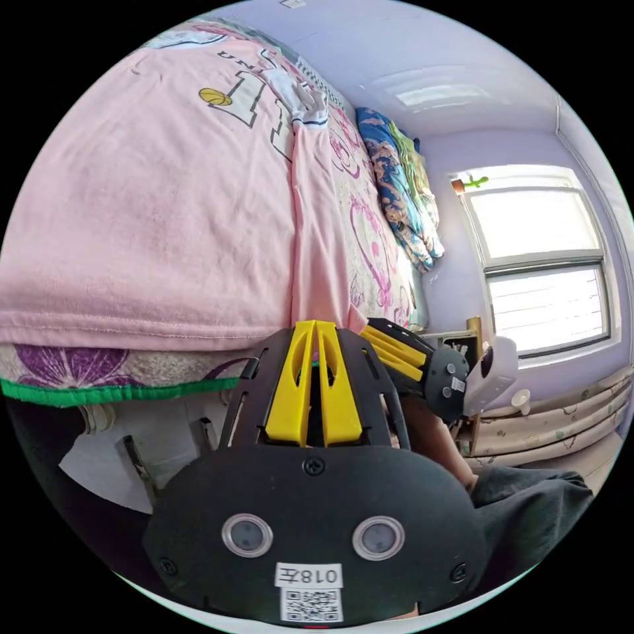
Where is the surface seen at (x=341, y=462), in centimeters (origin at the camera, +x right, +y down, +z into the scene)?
(0.7, 4.2, 4.7)

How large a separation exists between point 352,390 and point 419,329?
1.173 m

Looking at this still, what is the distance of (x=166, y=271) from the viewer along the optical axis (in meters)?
0.098

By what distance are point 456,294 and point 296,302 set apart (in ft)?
4.664

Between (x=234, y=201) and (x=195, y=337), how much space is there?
12.2 centimetres

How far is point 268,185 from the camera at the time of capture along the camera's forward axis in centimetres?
17.5

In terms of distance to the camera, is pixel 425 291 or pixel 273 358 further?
pixel 425 291

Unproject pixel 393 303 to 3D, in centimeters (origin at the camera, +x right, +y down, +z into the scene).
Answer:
(23.9, -6.1, 57.1)

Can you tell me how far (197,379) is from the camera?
15.0 centimetres

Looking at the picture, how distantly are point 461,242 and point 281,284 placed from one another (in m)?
1.557

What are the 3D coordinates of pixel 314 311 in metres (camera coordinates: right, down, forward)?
(-0.005, -0.013, 0.220)

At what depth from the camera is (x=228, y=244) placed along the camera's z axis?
137mm

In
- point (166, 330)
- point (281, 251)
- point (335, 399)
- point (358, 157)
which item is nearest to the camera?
point (335, 399)

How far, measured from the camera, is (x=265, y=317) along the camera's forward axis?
0.178 meters

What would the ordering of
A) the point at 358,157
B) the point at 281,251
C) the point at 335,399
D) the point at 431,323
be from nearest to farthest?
1. the point at 335,399
2. the point at 281,251
3. the point at 358,157
4. the point at 431,323

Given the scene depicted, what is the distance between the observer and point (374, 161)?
28.49 inches

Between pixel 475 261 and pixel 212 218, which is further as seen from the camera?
pixel 475 261

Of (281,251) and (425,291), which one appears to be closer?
(281,251)

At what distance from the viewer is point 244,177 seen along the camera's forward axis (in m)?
0.145

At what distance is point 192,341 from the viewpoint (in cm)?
12.6

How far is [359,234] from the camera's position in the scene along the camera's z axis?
0.412 meters

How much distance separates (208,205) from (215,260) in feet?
0.154

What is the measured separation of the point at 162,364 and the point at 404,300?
0.768m
